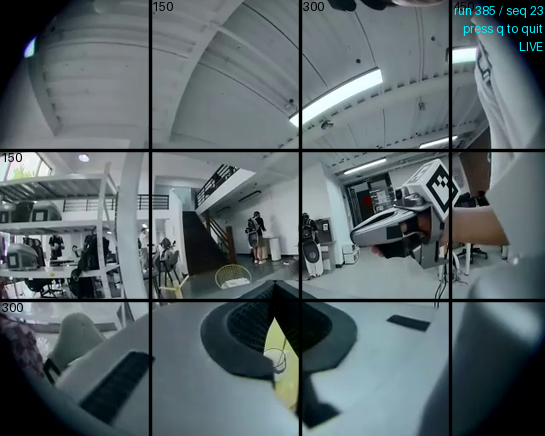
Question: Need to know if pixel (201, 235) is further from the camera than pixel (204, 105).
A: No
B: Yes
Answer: B: Yes

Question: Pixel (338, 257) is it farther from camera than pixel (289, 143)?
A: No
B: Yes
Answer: B: Yes

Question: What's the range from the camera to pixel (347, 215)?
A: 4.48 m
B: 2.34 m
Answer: A: 4.48 m

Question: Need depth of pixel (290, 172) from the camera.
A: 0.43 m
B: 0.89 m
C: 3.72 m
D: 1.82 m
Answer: C: 3.72 m

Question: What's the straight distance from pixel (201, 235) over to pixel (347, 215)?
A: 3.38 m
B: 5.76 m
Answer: B: 5.76 m

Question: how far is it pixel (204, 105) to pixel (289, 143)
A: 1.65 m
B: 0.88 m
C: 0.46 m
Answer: A: 1.65 m

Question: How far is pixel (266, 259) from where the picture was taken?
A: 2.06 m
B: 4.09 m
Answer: B: 4.09 m

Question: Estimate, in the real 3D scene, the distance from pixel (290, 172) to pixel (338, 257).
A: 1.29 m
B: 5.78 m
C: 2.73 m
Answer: C: 2.73 m

